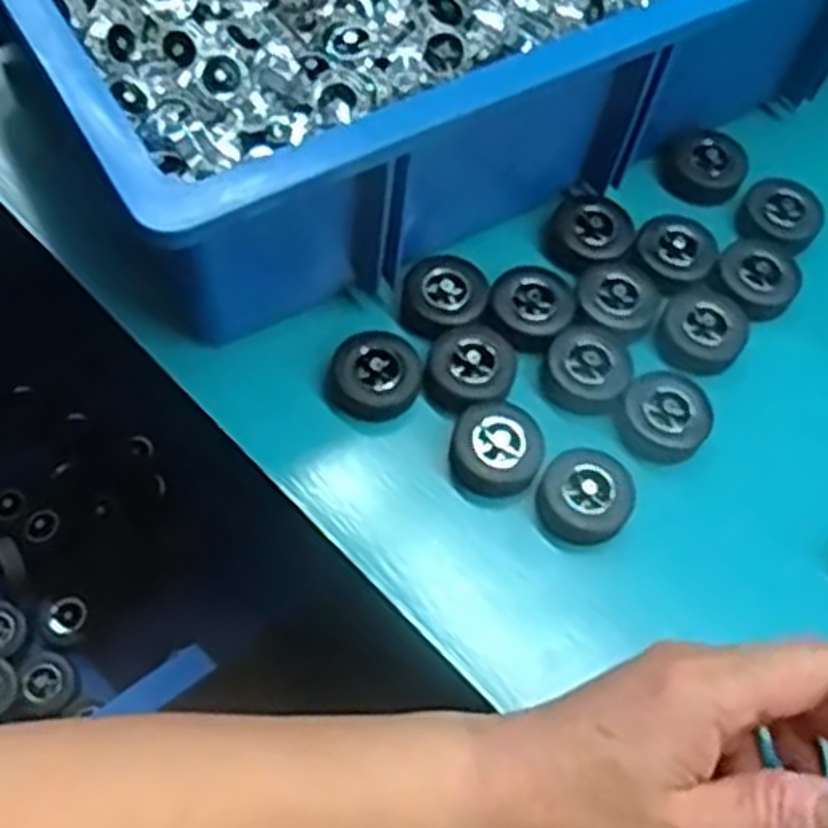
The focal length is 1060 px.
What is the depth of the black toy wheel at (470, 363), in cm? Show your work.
Edges: (423, 371), (517, 370)
Real size ≈ 3.9 cm
Size in pixels = √((517 − 423)² + (371 − 370)²) = 94 px
Depth = focal length × real size / size in pixels = 1060 × 3.9 / 94 = 44.0 cm
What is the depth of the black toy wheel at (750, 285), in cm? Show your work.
Edges: (727, 247), (789, 306)
Real size ≈ 3.9 cm
Size in pixels = √((789 − 727)² + (306 − 247)²) = 86 px
Depth = focal length × real size / size in pixels = 1060 × 3.9 / 86 = 48.1 cm
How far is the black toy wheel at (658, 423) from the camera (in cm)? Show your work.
Edges: (614, 418), (713, 418)
Real size ≈ 4.1 cm
Size in pixels = 713 − 614 = 99 px
Depth = focal length × real size / size in pixels = 1060 × 4.1 / 99 = 43.9 cm
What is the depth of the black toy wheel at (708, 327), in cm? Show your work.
Edges: (655, 332), (750, 332)
Real size ≈ 4.2 cm
Size in pixels = 750 − 655 = 95 px
Depth = focal length × real size / size in pixels = 1060 × 4.2 / 95 = 46.9 cm
